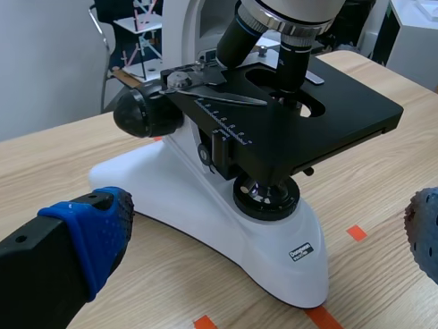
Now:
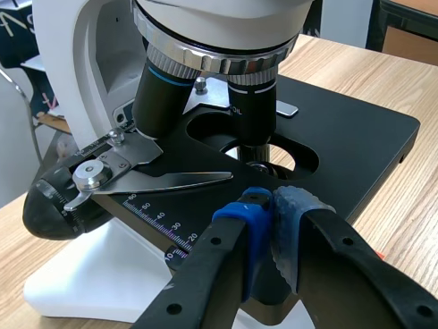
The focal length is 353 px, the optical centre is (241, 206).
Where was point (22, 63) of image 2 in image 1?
[115, 21]
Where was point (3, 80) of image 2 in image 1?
[95, 31]
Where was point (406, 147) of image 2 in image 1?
[389, 121]
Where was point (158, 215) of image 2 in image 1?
[214, 111]
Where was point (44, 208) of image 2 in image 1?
[131, 107]
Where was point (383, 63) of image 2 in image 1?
[425, 96]
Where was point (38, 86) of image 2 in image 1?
[122, 44]
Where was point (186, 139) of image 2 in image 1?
[243, 78]
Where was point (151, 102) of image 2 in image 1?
[231, 41]
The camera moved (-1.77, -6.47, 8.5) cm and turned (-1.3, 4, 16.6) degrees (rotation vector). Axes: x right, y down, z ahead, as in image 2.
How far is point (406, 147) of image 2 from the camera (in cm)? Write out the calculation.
In image 1: (389, 121)
Lens distortion: small
Without the rotation = (389, 121) rotated by (1.3, -4, -16.6) degrees = (331, 80)
Disparity in x = 331 − 406 = -75 px
Pixels from centre = 331 − 241 = 90 px
Depth = (focal length × move right − pixels from centre × move ahead) / disparity = (353 × (-1.77) − 90 × 8.5) / (-75) = (-624.81 − 765) / (-75) = -1389.81 / (-75) = 18.5 cm
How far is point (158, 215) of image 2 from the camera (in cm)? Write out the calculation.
In image 1: (214, 111)
Lens distortion: small
Without the rotation = (214, 111) rotated by (1.3, -4, -16.6) degrees = (161, 117)
Disparity in y = 117 − 215 = -98 px
Pixels from centre = 117 − 206 = -89 px
Depth = (focal length × move down − pixels from centre × move ahead) / disparity = (353 × (-6.47) − (-89) × 8.5) / (-98) = (-2283.91 − (-756.5)) / (-98) = -1527.41 / (-98) = 15.6 cm
